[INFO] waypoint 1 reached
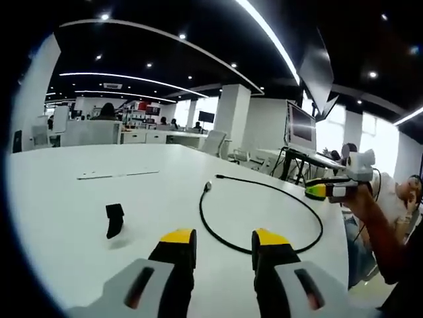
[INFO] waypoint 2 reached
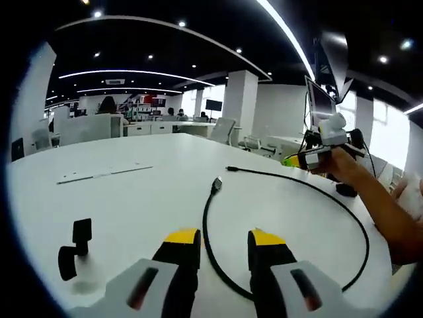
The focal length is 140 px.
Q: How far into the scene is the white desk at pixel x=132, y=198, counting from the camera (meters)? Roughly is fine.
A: roughly 0.2 metres
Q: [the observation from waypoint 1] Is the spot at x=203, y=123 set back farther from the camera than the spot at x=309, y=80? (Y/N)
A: Y
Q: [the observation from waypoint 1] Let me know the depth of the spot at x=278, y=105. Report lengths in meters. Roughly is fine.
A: roughly 4.5 metres
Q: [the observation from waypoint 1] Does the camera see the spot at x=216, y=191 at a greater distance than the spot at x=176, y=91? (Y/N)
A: N
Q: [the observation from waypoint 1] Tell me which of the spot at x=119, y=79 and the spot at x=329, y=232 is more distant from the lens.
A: the spot at x=119, y=79
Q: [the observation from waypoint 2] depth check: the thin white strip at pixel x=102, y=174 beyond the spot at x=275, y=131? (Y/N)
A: N
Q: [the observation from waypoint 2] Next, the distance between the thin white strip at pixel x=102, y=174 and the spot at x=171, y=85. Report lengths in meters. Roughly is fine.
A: roughly 6.5 metres
